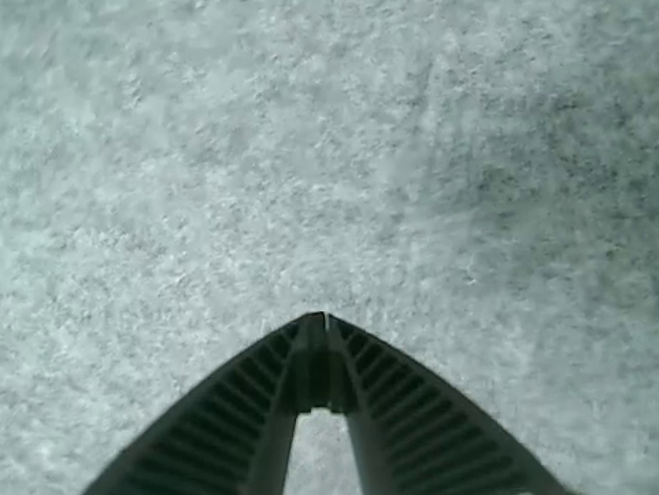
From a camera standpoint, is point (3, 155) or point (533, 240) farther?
point (3, 155)

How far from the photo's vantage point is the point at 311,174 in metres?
0.19

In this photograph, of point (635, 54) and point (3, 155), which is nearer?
point (635, 54)

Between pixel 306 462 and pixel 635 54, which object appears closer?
pixel 635 54

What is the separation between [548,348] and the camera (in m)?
0.19

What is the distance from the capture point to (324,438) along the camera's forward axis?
20.5 cm

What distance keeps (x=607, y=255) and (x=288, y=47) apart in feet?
0.38

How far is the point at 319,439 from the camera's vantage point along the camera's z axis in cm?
20.6

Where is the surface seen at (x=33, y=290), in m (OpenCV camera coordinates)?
(-0.100, 0.014, 0.218)

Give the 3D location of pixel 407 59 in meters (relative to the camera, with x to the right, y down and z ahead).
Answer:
(0.024, -0.057, 0.185)

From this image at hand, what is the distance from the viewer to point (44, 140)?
21.0 cm

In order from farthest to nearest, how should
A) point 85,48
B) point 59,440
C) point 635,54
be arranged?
1. point 59,440
2. point 85,48
3. point 635,54

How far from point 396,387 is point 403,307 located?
0.285ft

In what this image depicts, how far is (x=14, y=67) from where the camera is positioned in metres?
0.21

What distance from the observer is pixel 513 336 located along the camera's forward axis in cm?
19.0

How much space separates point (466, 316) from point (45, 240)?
14.2cm

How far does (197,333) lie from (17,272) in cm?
6.6

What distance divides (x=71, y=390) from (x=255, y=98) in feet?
0.39

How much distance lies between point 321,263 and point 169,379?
0.215 feet

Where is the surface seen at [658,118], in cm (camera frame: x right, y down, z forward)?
(9.6, -3.7, 17.5)

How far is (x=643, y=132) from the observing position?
0.577 feet

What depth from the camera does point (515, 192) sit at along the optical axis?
0.605ft

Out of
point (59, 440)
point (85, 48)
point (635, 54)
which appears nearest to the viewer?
point (635, 54)
